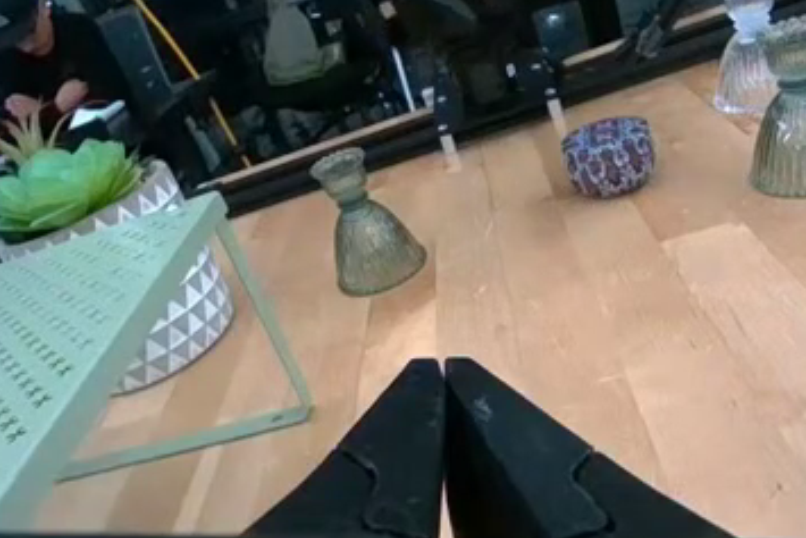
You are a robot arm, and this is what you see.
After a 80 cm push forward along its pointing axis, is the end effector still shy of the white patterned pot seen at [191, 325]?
no

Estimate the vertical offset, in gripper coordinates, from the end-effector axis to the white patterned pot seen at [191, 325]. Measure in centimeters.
Go 16.9 cm down.

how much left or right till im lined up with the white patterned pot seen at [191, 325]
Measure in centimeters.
That's 13.8 cm to the left.

